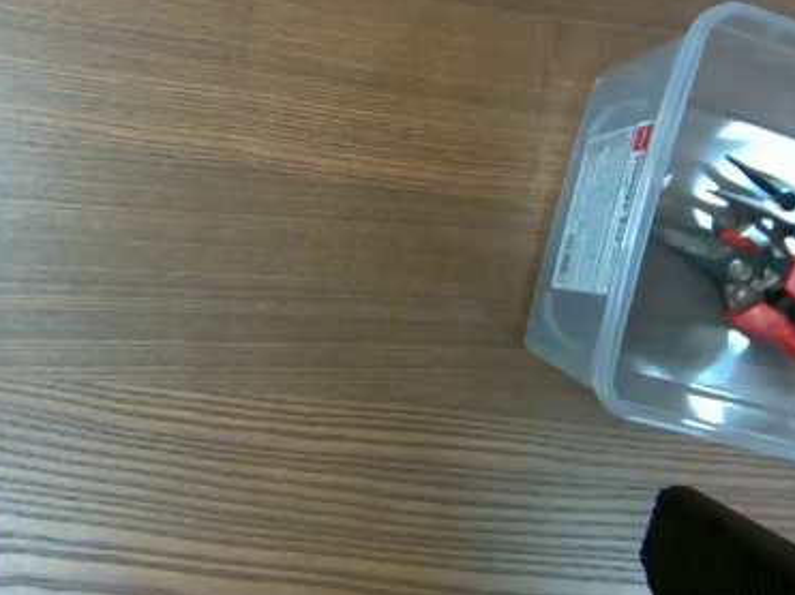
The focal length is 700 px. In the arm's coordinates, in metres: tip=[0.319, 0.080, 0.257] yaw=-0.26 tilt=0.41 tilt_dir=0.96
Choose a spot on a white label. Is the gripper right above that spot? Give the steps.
White label: pixel (613, 150)
Where the gripper would land: (242, 300)
Gap right in the picture ≈ 0.174 m
Gap up in the picture ≈ 0.077 m
Picture right, in the arm's axes = (cos(yaw), sin(yaw)) = (cos(-0.26), sin(-0.26)) = (0.966, -0.257)
Picture up, in the arm's axes = (-sin(yaw), cos(yaw)) = (0.257, 0.966)
Move = gap right * picture right + gap up * picture up = 0.174 * (0.966, -0.257) + 0.077 * (0.257, 0.966) = (0.188, 0.030) m
Goal = tip + move = (0.319, 0.080) + (0.188, 0.030) = (0.507, 0.110) m
Distance to move = sqrt(0.188^2 + 0.030^2) = 0.190 m
Lined up (within 0.02 m)? 0.190 >= 0.02, so no
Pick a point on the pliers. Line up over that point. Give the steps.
Pliers: pixel (757, 275)
Where the gripper would land: (242, 300)
Gap right in the picture ≈ 0.291 m
Gap up in the picture ≈ 0.015 m
Picture right, in the arm's axes = (cos(yaw), sin(yaw)) = (cos(-0.26), sin(-0.26)) = (0.966, -0.257)
Picture up, in the arm's axes = (-sin(yaw), cos(yaw)) = (0.257, 0.966)
Move = gap right * picture right + gap up * picture up = 0.291 * (0.966, -0.257) + 0.015 * (0.257, 0.966) = (0.285, -0.060) m
Goal = tip + move = (0.319, 0.080) + (0.285, -0.060) = (0.604, 0.020) m
Distance to move = sqrt(0.285^2 + (-0.060)^2) = 0.291 m
Lined up already (within 0.02 m)? 0.291 >= 0.02, so no
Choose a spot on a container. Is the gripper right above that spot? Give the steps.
Container: pixel (766, 90)
Where the gripper would land: (242, 300)
Gap right in the picture ≈ 0.288 m
Gap up in the picture ≈ 0.118 m
Picture right, in the arm's axes = (cos(yaw), sin(yaw)) = (cos(-0.26), sin(-0.26)) = (0.966, -0.257)
Picture up, in the arm's axes = (-sin(yaw), cos(yaw)) = (0.257, 0.966)
Move = gap right * picture right + gap up * picture up = 0.288 * (0.966, -0.257) + 0.118 * (0.257, 0.966) = (0.309, 0.040) m
Goal = tip + move = (0.319, 0.080) + (0.309, 0.040) = (0.628, 0.120) m
Distance to move = sqrt(0.309^2 + 0.040^2) = 0.312 m
Lined up (within 0.02 m)? 0.312 >= 0.02, so no
